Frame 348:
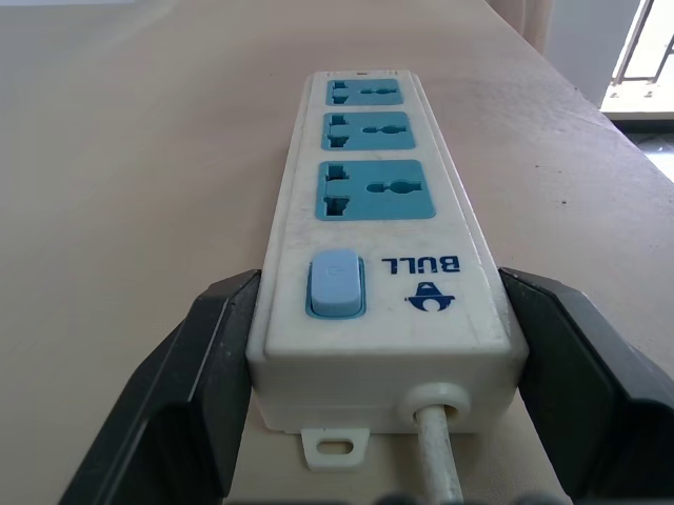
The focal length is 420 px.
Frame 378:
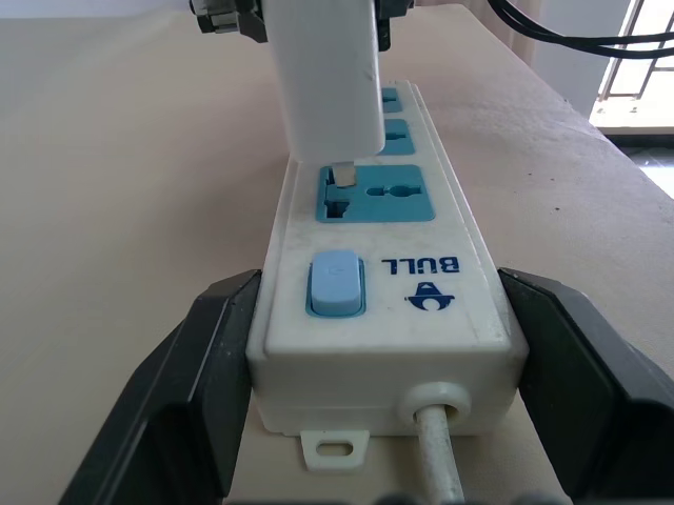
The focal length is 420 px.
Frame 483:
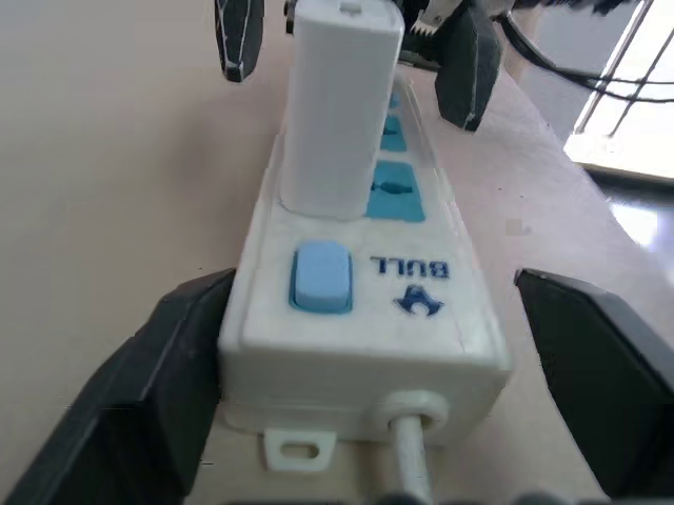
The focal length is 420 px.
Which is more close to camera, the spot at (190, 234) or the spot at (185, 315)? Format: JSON {"estimate": "spot at (185, 315)"}
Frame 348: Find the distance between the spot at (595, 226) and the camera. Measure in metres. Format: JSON {"estimate_m": 0.160}
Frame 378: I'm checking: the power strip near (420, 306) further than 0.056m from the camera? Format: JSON {"estimate": true}
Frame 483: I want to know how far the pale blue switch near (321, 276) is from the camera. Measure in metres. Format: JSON {"estimate_m": 0.087}
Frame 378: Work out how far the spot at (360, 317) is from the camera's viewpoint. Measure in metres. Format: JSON {"estimate_m": 0.087}
